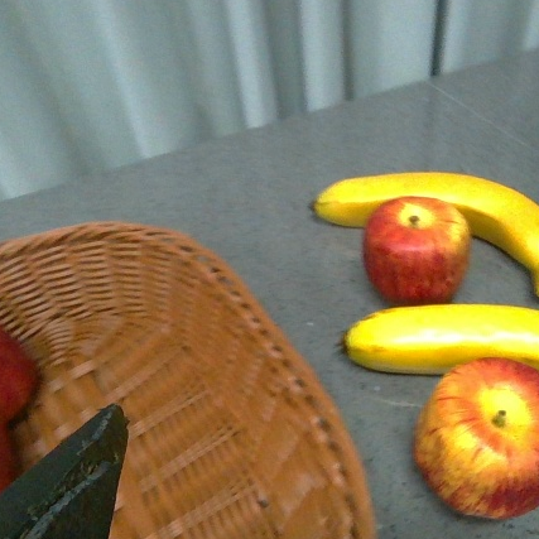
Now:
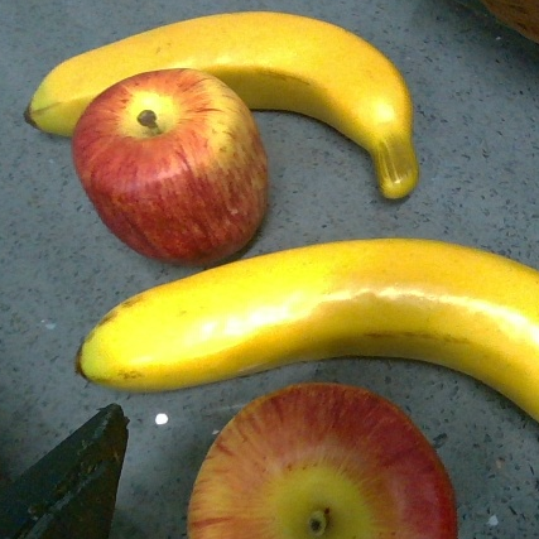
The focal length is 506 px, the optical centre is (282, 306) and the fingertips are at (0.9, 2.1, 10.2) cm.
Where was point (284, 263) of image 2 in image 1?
[480, 309]
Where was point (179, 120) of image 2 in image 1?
[433, 223]
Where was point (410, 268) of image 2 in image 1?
out of view
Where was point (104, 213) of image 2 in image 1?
[374, 263]
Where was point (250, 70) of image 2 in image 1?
[462, 207]
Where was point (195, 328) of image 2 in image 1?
[422, 332]
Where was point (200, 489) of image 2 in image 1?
[442, 386]
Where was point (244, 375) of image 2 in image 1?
[434, 374]
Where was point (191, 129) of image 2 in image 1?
[441, 229]
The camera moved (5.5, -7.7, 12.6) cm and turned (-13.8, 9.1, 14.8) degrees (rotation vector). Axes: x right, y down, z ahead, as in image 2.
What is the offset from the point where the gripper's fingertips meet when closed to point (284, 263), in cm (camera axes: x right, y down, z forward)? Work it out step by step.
Same point in image 1: (480, 309)
Lens distortion: small
Corrected for the turn = (480, 309) rotated by (13.8, -9.1, -14.8) degrees = (377, 148)
Shift in y = 148 - 263 = -115 px
Pixels from centre = 148 - 306 = -158 px
Depth = (focal length * move down - pixels from centre * move ahead) / shift = (506 * (-7.7) - (-158) * 12.6) / (-115) = (-3896.2 - (-1990.8)) / (-115) = -1905.4 / (-115) = 16.6 cm
Right of the camera = (x - centre x) * depth / focal length = (284 - 282) * 16.6 / 506 = 0.1 cm
Down from the camera = (y - centre y) * depth / focal length = (263 - 306) * 16.6 / 506 = -1.4 cm
Offset = (right, down, depth) - fingertips = (0.1, -1.4, 16.6) - (0.9, 2.1, 10.2) = (-0.8, -3.5, 6.4) cm
Between the fingers? no
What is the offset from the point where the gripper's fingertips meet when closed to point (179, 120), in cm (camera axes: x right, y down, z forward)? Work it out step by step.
Same point in image 1: (433, 223)
Lens distortion: small
Corrected for the turn = (433, 223) rotated by (13.8, -9.1, -14.8) degrees = (314, 68)
Shift in x = 314 - 179 = 135 px
Pixels from centre = 314 - 282 = 32 px
Depth = (focal length * move right - pixels from centre * move ahead) / shift = (506 * 5.5 - 32 * 12.6) / 135 = (2783 - 403.2) / 135 = 2379.8 / 135 = 17.6 cm
Right of the camera = (x - centre x) * depth / focal length = (179 - 282) * 17.6 / 506 = -3.6 cm
Down from the camera = (y - centre y) * depth / focal length = (120 - 306) * 17.6 / 506 = -6.5 cm
Offset = (right, down, depth) - fingertips = (-3.6, -6.5, 17.6) - (0.9, 2.1, 10.2) = (-4.5, -8.6, 7.4) cm
Between the fingers? no
